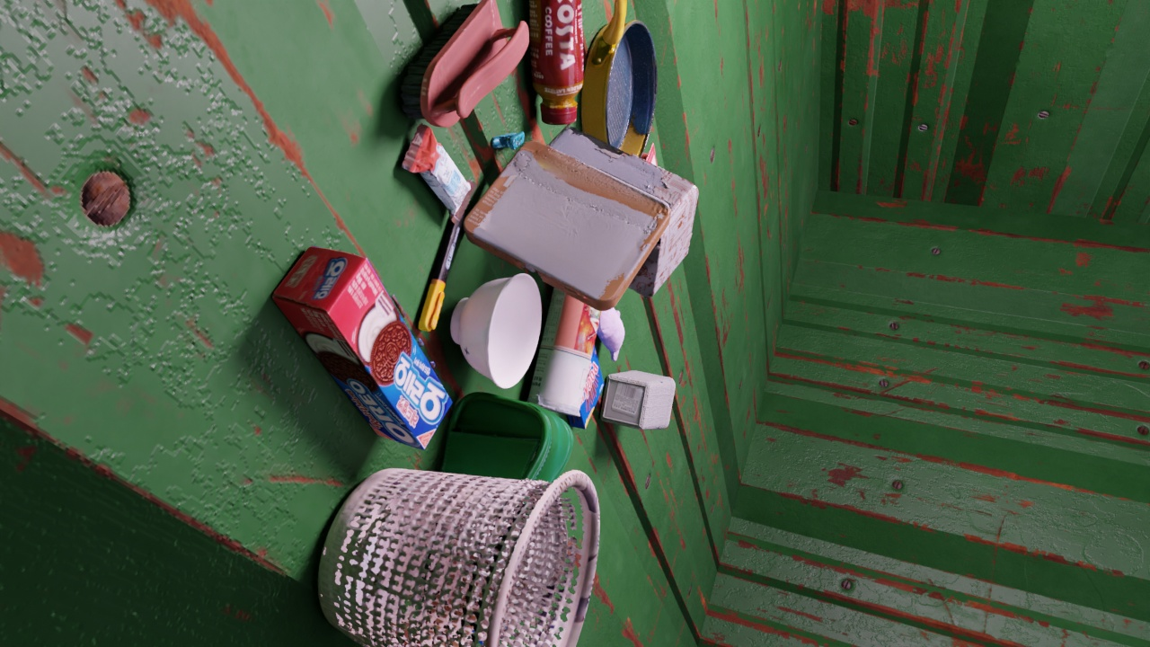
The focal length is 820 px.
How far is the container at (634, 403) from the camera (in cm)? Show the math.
Edge pixels: (603, 400), (674, 400)
Real size across the view: about 11.7 cm
Size in pixels = 674 - 603 = 71 px
Distance = focal length * real size / size in pixels = 820 * 11.7 / 71 = 135.1 cm
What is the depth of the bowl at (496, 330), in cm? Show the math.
Edge pixels: (501, 278), (501, 388)
Real size across the view: about 11.4 cm
Size in pixels = 388 - 278 = 110 px
Distance = focal length * real size / size in pixels = 820 * 11.4 / 110 = 85.0 cm
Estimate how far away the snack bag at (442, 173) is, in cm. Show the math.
Edge pixels: (409, 141), (468, 203)
Real size across the view: about 7.9 cm
Size in pixels = sqrt((468 - 409)^2 + (203 - 141)^2) = 86 px
Distance = focal length * real size / size in pixels = 820 * 7.9 / 86 = 75.3 cm
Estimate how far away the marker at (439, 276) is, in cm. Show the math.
Edge pixels: (455, 219), (425, 332)
Real size across the view: about 11.3 cm
Size in pixels = sqrt((455 - 425)^2 + (332 - 219)^2) = 117 px
Distance = focal length * real size / size in pixels = 820 * 11.3 / 117 = 79.2 cm
